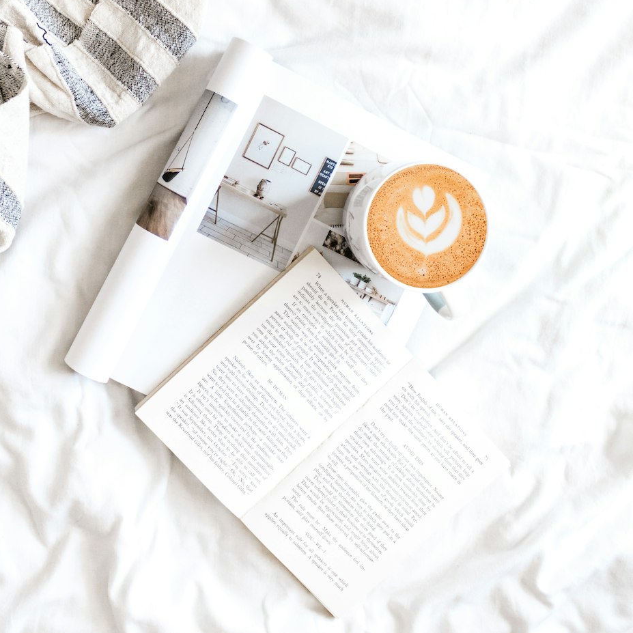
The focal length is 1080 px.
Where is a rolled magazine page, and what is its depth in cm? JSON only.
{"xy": [171, 207], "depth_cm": 78.7}
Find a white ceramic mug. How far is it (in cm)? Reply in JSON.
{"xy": [362, 239], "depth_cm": 74.1}
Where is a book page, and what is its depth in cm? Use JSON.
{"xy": [274, 384], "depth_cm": 79.9}
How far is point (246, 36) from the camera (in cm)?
80.8
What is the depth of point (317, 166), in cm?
80.7
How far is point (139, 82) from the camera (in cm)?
77.9
